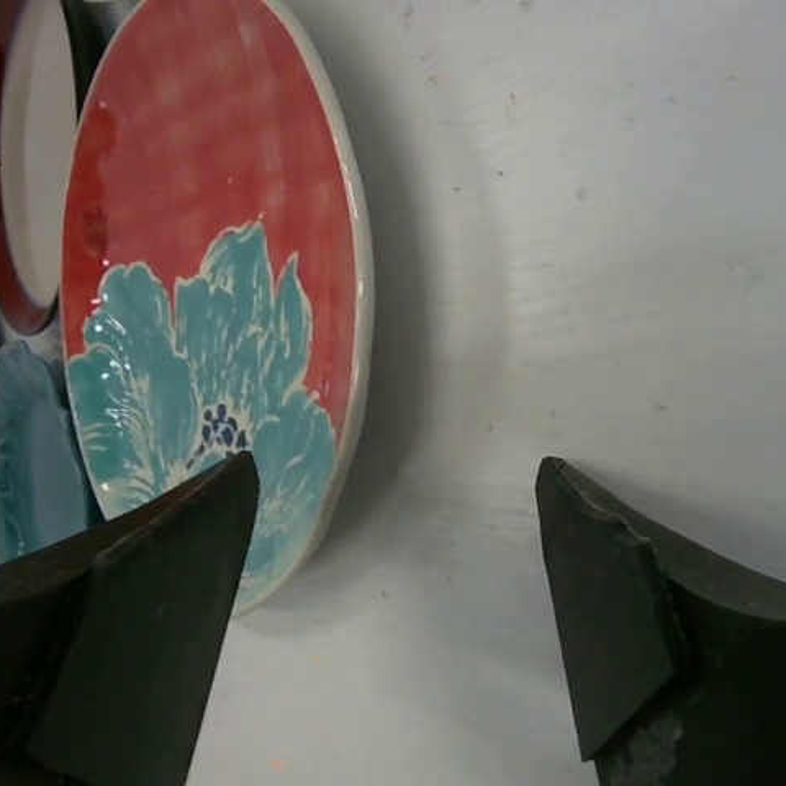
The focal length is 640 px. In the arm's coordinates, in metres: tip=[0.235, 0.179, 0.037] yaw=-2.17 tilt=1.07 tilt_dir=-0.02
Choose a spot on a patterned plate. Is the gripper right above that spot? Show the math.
Patterned plate: pixel (218, 279)
Spot straight below the gripper: (464, 463)
Gap right in the picture ~ -0.109 m
Gap up in the picture ~ 0.055 m
Picture right, in the arm's axes = (cos(yaw), sin(yaw)) = (cos(-2.17), sin(-2.17)) = (-0.564, -0.826)
Picture up, in the arm's axes = (-sin(yaw), cos(yaw)) = (0.826, -0.564)
Move = gap right * picture right + gap up * picture up = -0.109 * (-0.564, -0.826) + 0.055 * (0.826, -0.564) = (0.107, 0.059) m
Target = tip + move = (0.235, 0.179) + (0.107, 0.059) = (0.342, 0.238) m
Length of the move = sqrt(0.107**2 + 0.059**2) = 0.122 m
Lined up (within 0.02 m)? 0.122 >= 0.02, so no
